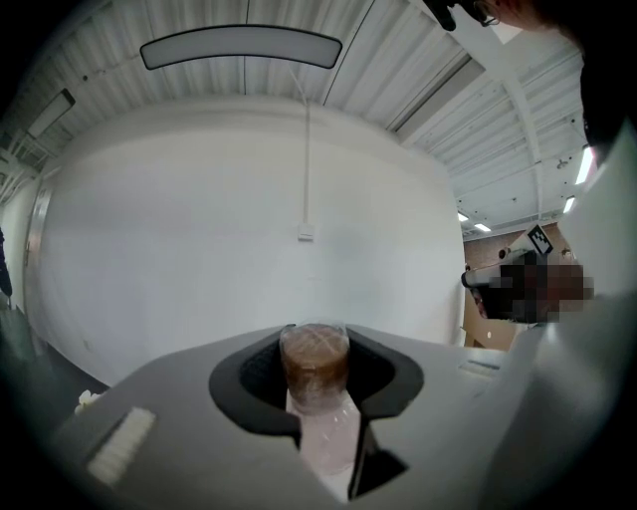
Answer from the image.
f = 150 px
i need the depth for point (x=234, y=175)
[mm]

About 774mm.

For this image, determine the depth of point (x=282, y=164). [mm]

About 869mm.

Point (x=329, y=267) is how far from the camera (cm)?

About 88.2cm.

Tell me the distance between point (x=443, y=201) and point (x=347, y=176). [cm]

About 132.3cm.

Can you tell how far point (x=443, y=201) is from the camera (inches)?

About 55.5in.

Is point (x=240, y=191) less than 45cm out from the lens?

No.

